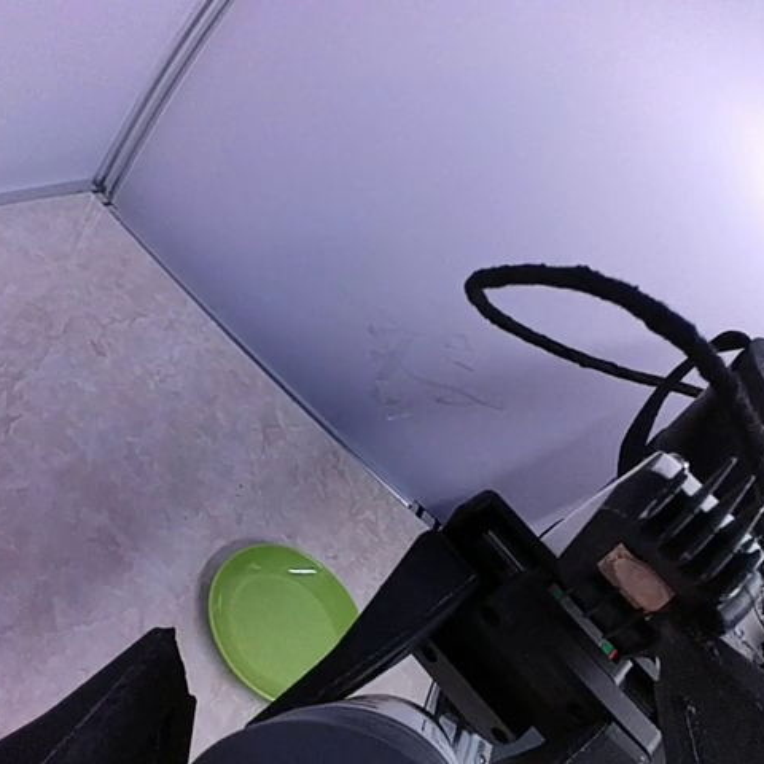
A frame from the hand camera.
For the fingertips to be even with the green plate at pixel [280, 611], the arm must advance 251 millimetres.
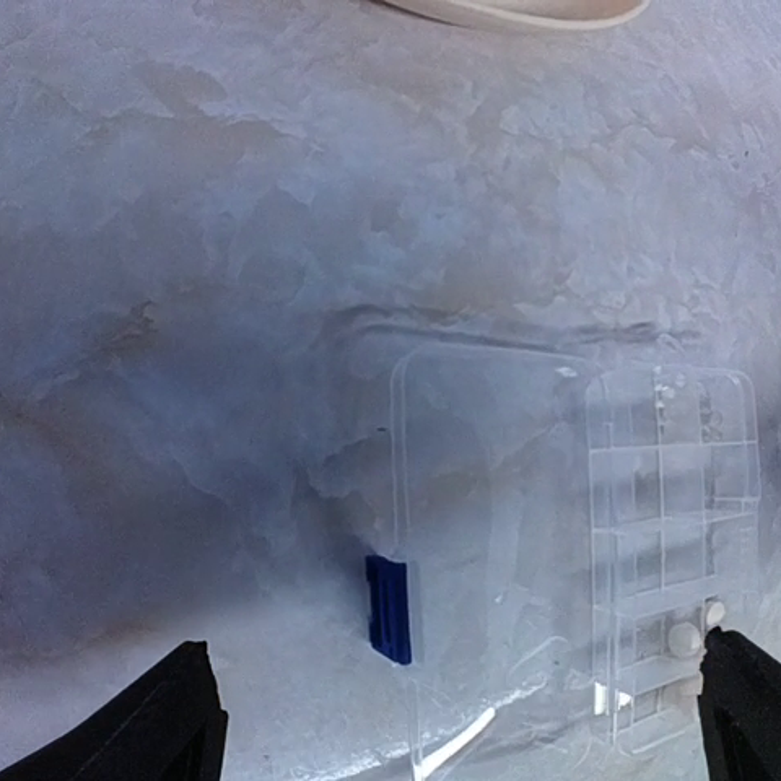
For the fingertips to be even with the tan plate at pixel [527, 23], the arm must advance 129 millimetres.
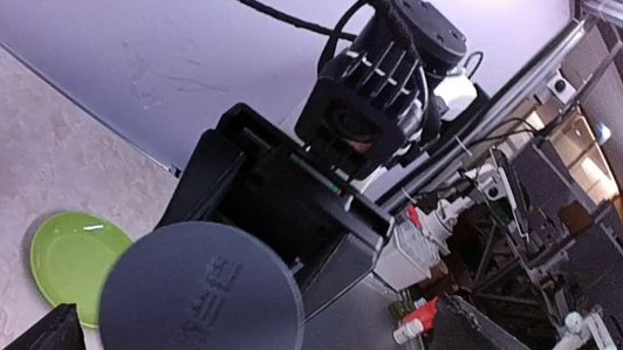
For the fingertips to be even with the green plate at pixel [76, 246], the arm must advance 271 millimetres.
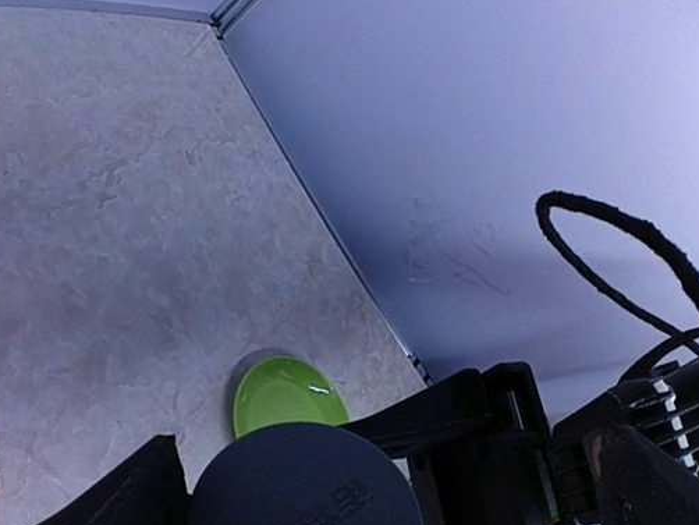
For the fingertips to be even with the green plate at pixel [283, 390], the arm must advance 284 millimetres.
